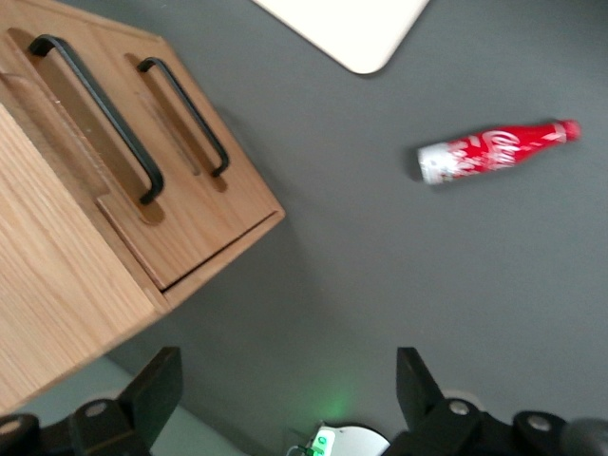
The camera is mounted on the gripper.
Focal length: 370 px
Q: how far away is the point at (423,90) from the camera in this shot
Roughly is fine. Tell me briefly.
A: Depth: 50 cm.
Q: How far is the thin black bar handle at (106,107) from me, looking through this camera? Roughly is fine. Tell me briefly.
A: Depth: 32 cm.
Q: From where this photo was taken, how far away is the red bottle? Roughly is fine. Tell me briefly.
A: It's 46 cm away.
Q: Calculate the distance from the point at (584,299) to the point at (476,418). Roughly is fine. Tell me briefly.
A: That's roughly 58 cm.
